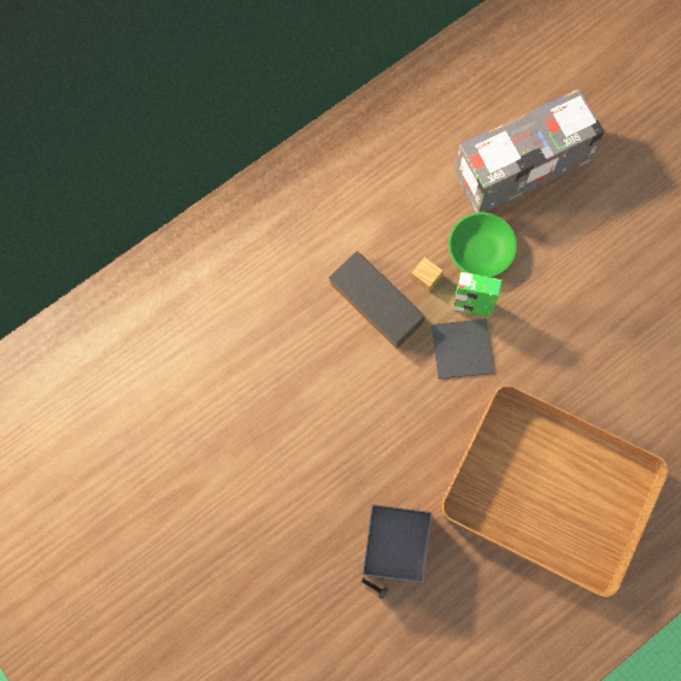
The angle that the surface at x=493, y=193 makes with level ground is 90 deg.
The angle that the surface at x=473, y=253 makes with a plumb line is 89 deg.
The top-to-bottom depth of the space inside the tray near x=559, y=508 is 45 mm.
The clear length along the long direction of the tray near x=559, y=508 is 227 mm.
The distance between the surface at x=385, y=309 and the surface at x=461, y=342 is 111 mm.
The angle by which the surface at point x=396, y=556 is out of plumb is 90 deg.
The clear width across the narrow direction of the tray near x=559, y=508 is 179 mm.
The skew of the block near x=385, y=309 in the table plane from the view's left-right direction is 46 deg.
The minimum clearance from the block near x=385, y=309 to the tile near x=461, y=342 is 10 mm.
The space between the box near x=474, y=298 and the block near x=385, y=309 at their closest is 41 mm.
